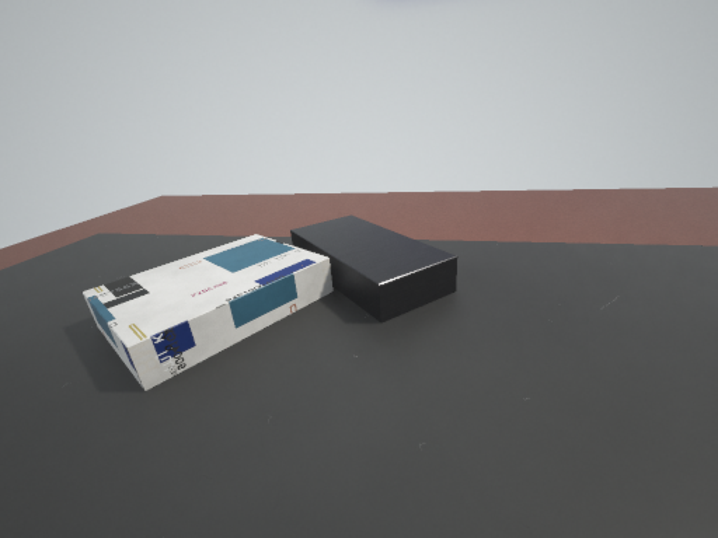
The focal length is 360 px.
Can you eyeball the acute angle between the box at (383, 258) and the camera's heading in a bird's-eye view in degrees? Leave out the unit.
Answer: 30
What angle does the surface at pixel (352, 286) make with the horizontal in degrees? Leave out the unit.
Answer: 90
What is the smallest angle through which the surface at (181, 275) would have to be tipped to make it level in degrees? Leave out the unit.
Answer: 0
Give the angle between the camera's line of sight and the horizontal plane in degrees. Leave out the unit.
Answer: 25
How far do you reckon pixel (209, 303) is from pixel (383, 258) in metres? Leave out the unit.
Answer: 0.172
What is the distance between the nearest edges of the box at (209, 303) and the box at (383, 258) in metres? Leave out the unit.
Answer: 0.005
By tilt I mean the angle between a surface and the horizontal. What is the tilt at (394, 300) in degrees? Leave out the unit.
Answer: 90
